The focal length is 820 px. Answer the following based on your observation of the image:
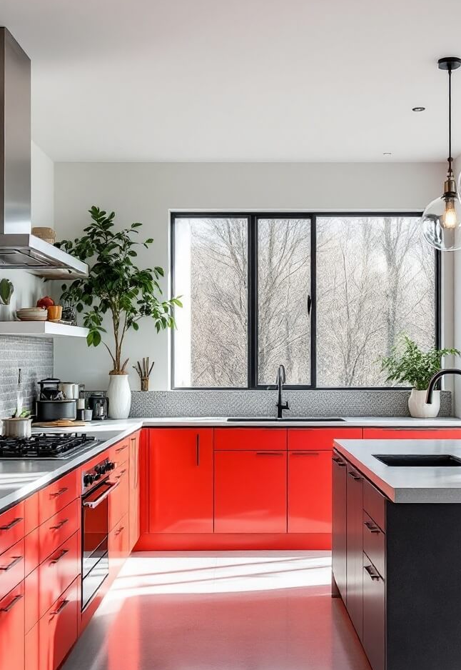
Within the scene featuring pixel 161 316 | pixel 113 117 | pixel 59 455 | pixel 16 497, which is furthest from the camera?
pixel 161 316

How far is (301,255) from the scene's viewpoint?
256 inches

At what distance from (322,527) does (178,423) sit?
1.24 meters

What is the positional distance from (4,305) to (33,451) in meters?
1.60

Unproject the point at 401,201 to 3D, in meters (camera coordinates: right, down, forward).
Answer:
(1.31, -1.01, 6.36)

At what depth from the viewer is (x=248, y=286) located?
647 cm

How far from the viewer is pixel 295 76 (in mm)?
4458

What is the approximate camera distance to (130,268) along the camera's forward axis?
6.23 metres

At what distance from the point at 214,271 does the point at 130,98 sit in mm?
1928

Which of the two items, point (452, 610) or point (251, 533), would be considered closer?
point (452, 610)

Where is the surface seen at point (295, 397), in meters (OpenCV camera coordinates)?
(0.50, 0.48, 6.31)

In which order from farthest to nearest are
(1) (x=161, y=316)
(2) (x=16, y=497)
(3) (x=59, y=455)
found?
(1) (x=161, y=316)
(3) (x=59, y=455)
(2) (x=16, y=497)

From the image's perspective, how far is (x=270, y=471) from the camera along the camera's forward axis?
18.4 ft

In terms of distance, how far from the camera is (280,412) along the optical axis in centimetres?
612

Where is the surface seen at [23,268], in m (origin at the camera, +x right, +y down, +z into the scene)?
(-1.15, -0.36, 4.65)

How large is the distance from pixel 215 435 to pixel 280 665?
7.52 feet

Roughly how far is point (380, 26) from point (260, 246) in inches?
112

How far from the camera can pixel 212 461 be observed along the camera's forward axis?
563 centimetres

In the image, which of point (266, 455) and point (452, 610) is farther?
point (266, 455)

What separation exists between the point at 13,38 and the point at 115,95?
35.7 inches

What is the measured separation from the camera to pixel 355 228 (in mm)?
6492

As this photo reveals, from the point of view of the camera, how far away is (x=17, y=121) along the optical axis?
158 inches

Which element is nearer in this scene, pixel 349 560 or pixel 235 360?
pixel 349 560
